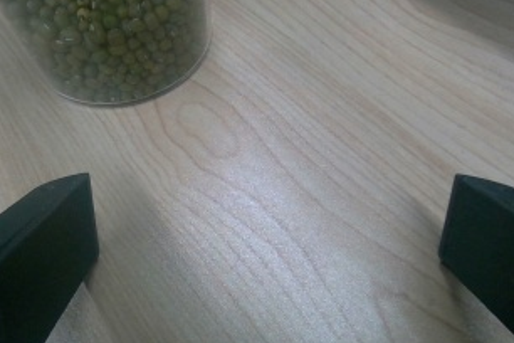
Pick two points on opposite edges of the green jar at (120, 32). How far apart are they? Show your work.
True span ≈ 4.5 cm
Opposite edges: (20, 32), (209, 32)
Span in pixels = 209 - 20 = 189 px
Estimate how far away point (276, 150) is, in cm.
9.0
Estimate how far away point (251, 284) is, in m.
0.076
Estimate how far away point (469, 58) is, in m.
0.103
